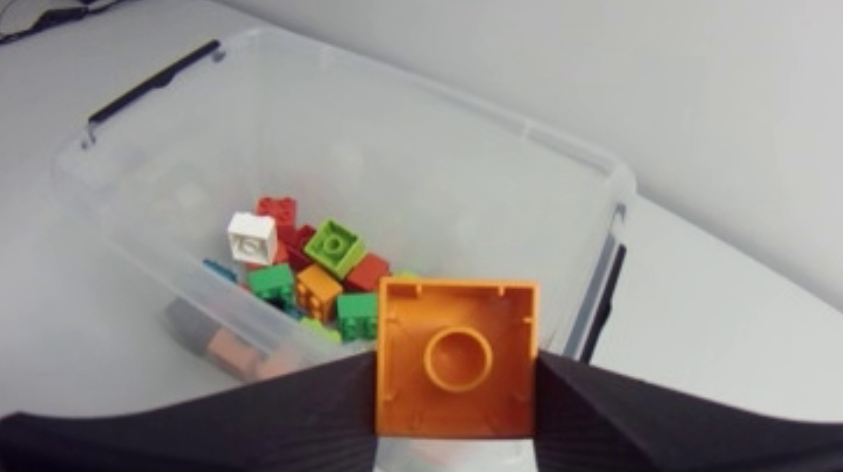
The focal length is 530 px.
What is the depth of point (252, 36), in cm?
32.9
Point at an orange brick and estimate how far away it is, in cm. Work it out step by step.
Location: (455, 356)
Opposite edges: (454, 438), (460, 280)
Span in the image = √((460 - 454)² + (438 - 280)²) = 158 px
True span ≈ 3.0 cm
Distance = focal length × true span / span in the image = 530 × 3.0 / 158 = 10.1 cm
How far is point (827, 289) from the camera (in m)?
0.499
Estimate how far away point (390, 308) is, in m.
0.099
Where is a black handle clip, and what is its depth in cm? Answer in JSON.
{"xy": [157, 82], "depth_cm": 27.1}
